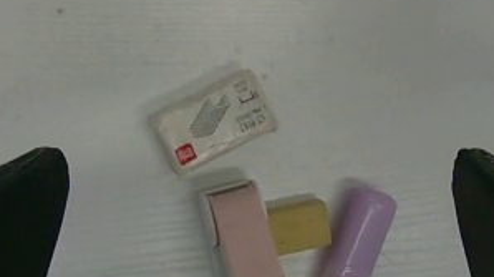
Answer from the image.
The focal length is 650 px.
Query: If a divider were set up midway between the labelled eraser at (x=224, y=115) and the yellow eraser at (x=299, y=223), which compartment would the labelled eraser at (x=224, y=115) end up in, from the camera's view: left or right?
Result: Left.
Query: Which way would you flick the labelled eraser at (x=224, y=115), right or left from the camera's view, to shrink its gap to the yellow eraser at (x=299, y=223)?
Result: Right.
